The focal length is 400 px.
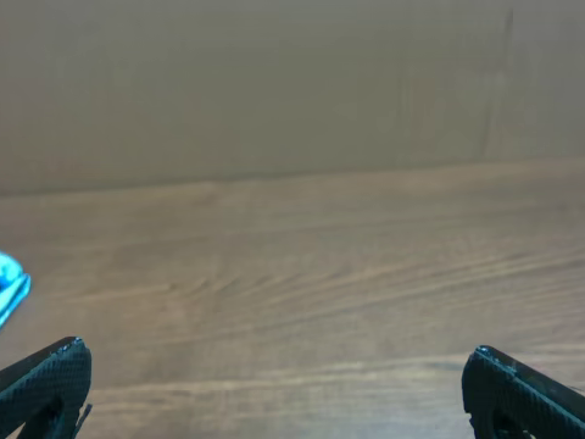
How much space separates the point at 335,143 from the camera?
60.6cm

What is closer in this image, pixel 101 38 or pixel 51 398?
pixel 51 398

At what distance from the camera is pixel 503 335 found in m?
0.32

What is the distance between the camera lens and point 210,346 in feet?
1.05

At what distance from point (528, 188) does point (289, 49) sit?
37.9 cm

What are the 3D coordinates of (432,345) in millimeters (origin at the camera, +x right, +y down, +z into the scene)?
(111, 100, 317)

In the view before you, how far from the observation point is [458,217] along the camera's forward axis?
493 millimetres

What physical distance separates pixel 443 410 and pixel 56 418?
0.26 m

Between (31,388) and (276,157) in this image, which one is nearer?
(31,388)

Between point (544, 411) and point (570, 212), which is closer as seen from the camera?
point (544, 411)

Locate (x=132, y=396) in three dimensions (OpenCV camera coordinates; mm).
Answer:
(-116, 129, 281)

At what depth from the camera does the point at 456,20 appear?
0.54 meters

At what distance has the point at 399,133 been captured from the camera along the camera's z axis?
60.8 centimetres

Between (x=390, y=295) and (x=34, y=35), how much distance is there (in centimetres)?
54.0

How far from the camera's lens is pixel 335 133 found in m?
0.60

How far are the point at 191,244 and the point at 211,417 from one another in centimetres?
22.9

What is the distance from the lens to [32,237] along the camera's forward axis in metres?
0.49

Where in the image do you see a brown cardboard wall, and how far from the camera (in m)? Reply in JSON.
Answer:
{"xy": [256, 85], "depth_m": 0.554}
